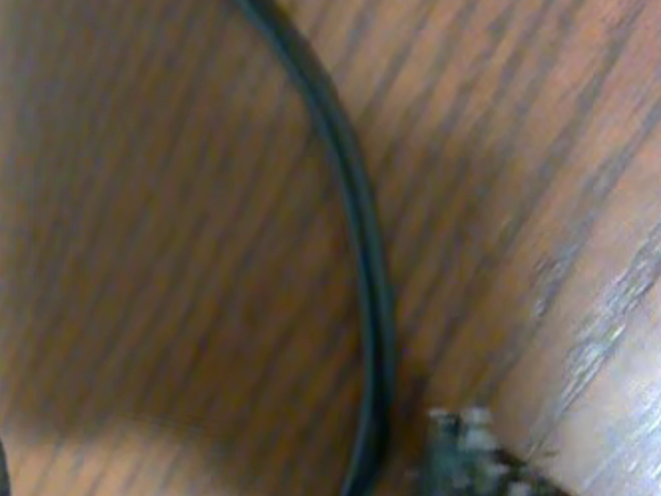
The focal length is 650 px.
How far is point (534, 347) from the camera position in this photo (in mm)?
99

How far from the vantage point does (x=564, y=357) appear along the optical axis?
0.098m

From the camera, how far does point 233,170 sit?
0.343 feet

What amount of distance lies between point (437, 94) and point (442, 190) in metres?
0.014

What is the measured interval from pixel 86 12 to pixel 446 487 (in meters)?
0.094

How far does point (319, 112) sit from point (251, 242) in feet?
0.076

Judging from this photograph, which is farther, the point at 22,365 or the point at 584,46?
the point at 22,365

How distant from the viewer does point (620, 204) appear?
95 mm

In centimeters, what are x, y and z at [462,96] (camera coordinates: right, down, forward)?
(1.8, -2.1, 9.7)

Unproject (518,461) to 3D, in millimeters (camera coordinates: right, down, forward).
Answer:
(26, 31, 99)

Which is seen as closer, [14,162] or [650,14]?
[650,14]

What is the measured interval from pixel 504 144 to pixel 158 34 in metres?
0.057

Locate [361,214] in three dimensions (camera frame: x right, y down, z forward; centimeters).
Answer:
(0.4, -0.5, 10.0)

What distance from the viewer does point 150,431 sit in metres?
0.112

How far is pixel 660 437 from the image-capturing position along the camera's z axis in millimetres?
97

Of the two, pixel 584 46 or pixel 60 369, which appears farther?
pixel 60 369

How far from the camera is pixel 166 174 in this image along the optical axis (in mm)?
107

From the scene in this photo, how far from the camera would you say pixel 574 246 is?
9.6cm

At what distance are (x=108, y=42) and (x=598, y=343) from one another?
0.089m

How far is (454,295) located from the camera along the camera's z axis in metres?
0.100
